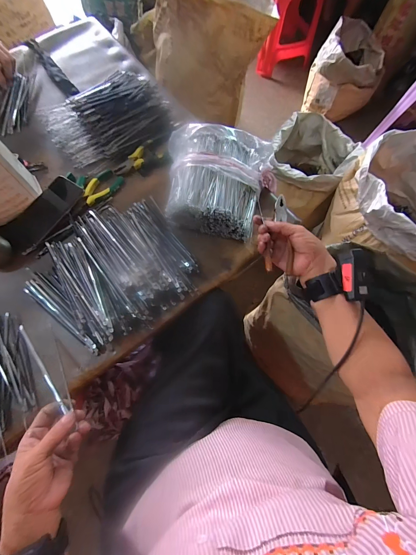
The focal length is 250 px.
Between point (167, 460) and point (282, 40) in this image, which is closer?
point (167, 460)

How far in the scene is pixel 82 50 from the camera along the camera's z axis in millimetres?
700

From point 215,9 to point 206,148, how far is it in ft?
2.035

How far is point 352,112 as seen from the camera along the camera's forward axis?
57.28 inches

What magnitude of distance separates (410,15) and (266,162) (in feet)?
5.348

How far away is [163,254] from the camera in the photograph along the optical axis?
469 mm

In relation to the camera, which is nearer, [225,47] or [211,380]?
[211,380]

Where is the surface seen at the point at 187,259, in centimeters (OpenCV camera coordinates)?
(-3.9, -3.6, 48.6)

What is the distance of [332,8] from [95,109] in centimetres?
215.7

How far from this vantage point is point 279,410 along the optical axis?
47.1cm

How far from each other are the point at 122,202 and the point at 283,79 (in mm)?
1814

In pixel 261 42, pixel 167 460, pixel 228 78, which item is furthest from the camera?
pixel 228 78

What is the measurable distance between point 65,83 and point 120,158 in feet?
0.916

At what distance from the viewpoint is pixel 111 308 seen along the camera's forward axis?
43.3 cm

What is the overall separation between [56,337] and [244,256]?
0.374 metres

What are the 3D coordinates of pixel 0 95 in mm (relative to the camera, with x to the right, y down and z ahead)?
(-521, -455, 630)

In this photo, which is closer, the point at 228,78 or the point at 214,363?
the point at 214,363

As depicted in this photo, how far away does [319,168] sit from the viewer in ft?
3.547

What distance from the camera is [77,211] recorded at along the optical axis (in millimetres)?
520

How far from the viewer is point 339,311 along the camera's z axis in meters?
0.367

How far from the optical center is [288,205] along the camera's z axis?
88.0 cm

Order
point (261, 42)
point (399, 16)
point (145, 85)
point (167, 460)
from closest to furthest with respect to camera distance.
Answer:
point (167, 460), point (145, 85), point (261, 42), point (399, 16)

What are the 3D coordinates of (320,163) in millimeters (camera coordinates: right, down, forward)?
(477, -484, 1069)
